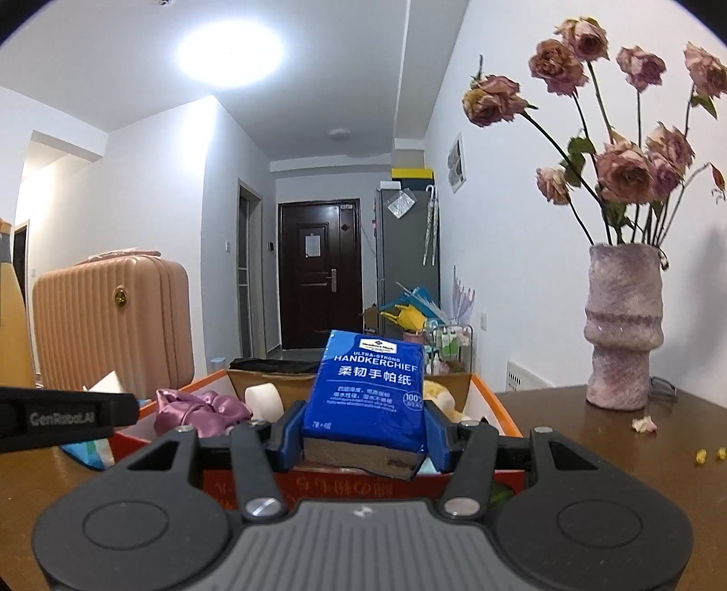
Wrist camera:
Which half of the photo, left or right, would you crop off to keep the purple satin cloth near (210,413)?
Right

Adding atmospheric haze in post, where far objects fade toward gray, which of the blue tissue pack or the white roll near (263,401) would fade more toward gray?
The white roll

